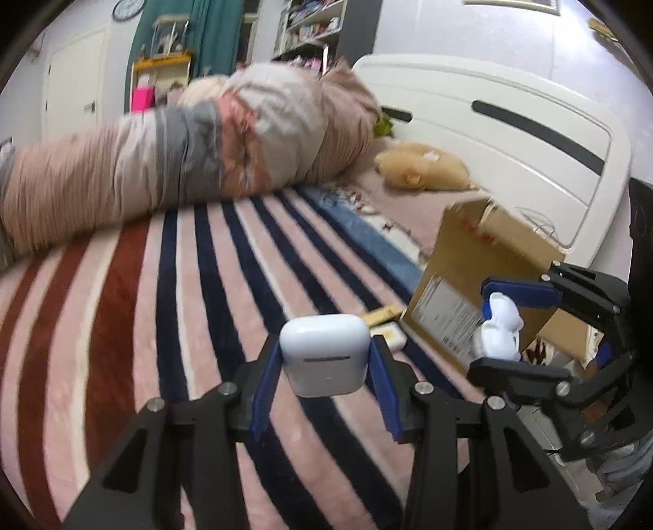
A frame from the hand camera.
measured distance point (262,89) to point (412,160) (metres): 0.400
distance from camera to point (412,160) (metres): 0.544
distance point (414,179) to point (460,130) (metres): 0.475
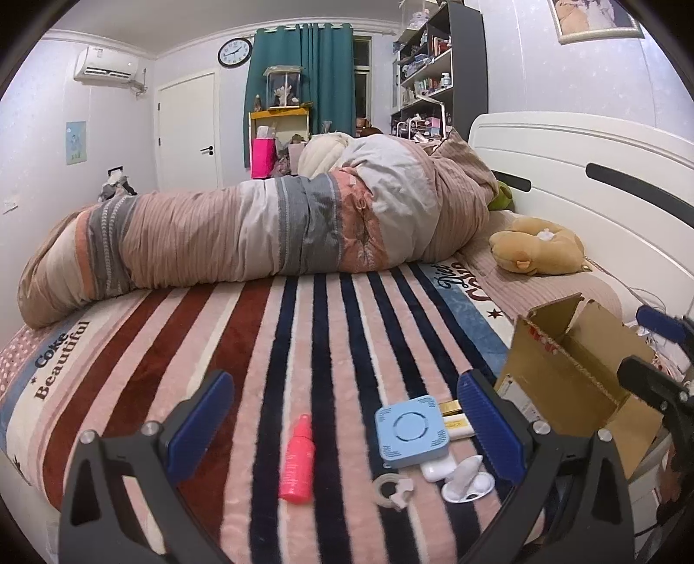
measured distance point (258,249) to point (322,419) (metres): 0.410
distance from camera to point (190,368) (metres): 0.380
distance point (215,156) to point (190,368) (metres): 3.014
